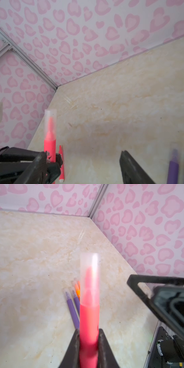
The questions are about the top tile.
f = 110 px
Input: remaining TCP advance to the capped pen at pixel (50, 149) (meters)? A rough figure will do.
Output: 0.03 m
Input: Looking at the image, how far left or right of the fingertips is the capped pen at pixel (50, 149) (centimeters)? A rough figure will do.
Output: 4 cm to the left
